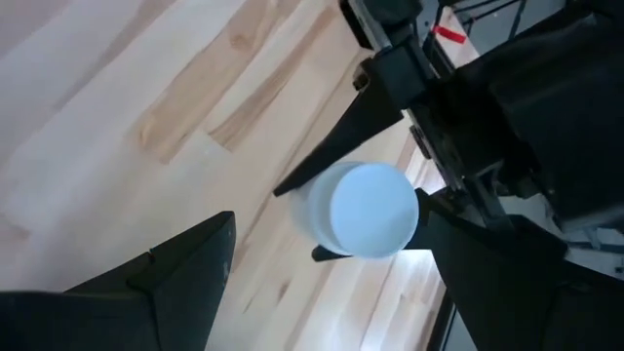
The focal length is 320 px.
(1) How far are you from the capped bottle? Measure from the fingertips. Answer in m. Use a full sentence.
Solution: Right now, the capped bottle is 0.013 meters from the gripper tips.
